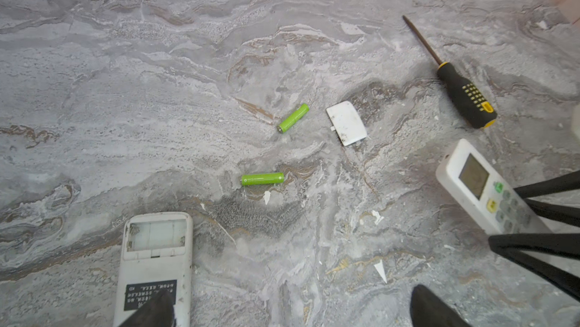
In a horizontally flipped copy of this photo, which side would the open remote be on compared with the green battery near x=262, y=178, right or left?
right

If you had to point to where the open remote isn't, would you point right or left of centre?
right

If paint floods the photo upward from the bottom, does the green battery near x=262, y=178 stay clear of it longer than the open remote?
yes

